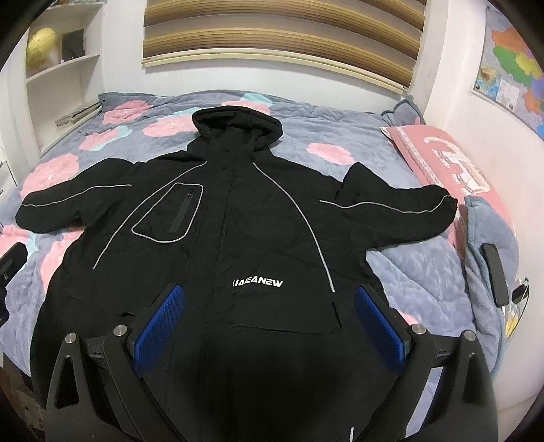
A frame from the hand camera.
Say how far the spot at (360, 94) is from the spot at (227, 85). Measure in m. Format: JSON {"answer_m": 0.665}
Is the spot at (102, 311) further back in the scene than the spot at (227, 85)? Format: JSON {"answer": false}
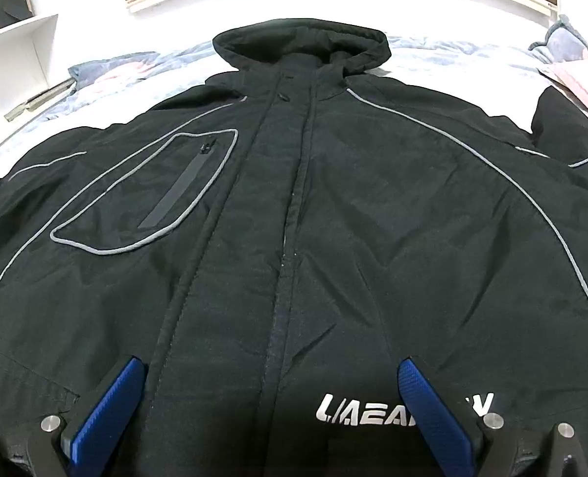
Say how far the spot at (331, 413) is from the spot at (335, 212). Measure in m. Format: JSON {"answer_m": 0.098}
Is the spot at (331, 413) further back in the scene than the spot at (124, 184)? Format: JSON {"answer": false}
